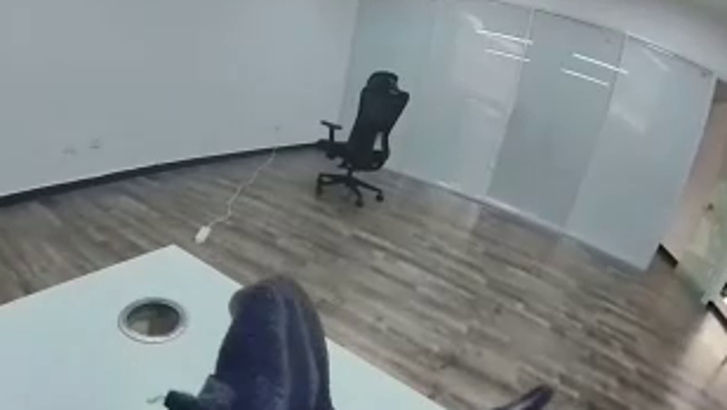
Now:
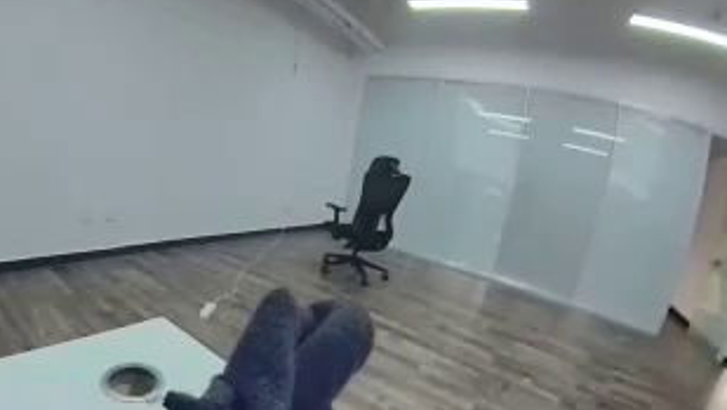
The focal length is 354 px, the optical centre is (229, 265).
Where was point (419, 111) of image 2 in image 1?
[417, 26]
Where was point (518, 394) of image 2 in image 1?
[511, 318]
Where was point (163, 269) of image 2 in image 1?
[154, 194]
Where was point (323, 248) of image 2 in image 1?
[317, 168]
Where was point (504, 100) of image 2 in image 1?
[507, 19]
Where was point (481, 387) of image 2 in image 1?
[475, 310]
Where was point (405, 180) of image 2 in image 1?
[403, 97]
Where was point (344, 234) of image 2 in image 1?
[339, 153]
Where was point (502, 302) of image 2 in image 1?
[495, 226]
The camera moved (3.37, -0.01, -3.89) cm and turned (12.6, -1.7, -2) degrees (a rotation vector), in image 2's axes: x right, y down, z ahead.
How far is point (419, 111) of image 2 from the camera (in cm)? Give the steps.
Same point in image 1: (417, 26)
Lens distortion: too large to triangulate
Estimated depth ≈ 391.2 cm
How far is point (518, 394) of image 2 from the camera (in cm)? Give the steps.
Same point in image 1: (511, 318)
Lens distortion: too large to triangulate
Estimated depth ≈ 153.3 cm
